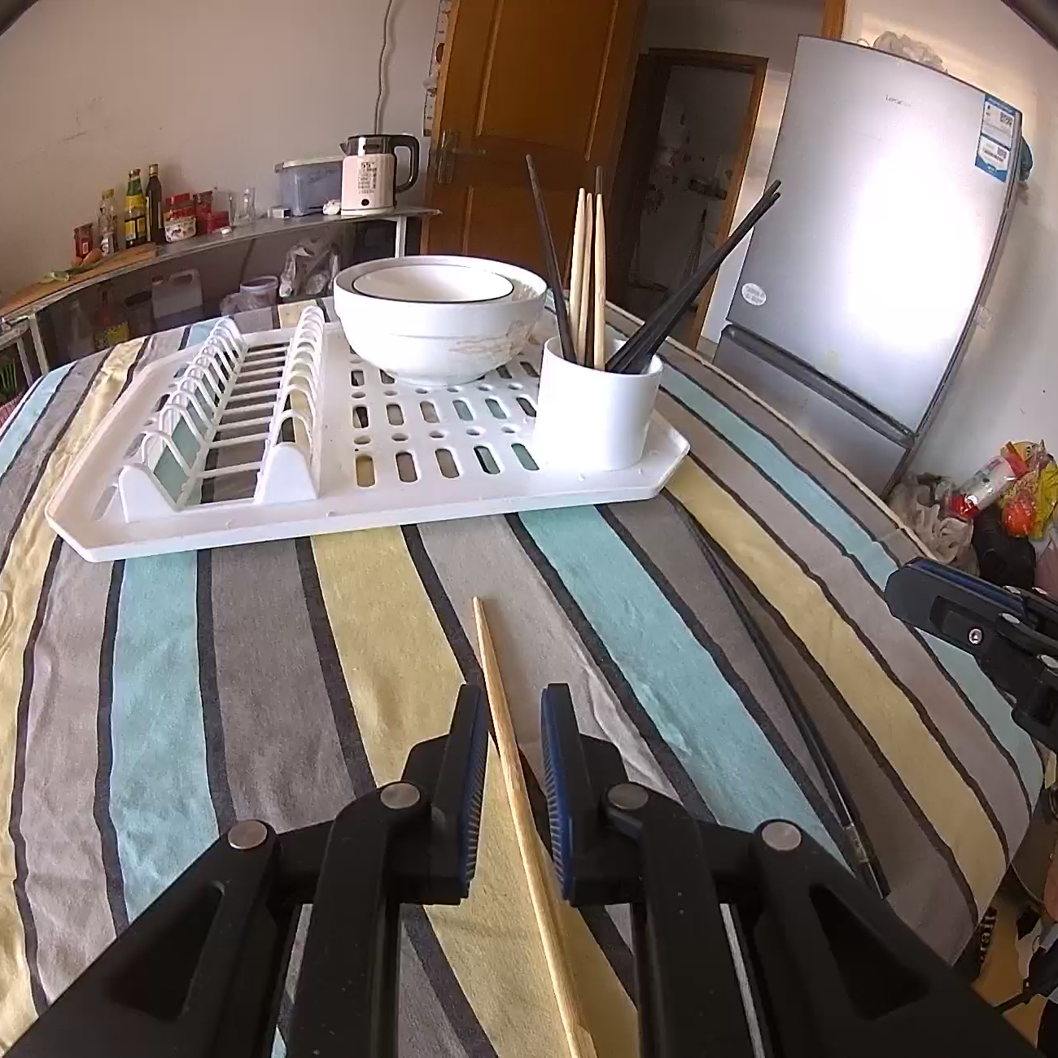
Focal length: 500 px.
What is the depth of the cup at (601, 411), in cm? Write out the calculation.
True span: about 6.4 cm
Opposite edges: (537, 400), (649, 420)
Span in pixels = sqrt((649 - 537)^2 + (420 - 400)^2) = 114 px
Depth = focal length * true span / span in pixels = 500 * 6.4 / 114 = 28.1 cm
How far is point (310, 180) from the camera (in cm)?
101.6
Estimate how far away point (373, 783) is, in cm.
15.2
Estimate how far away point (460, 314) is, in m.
0.272
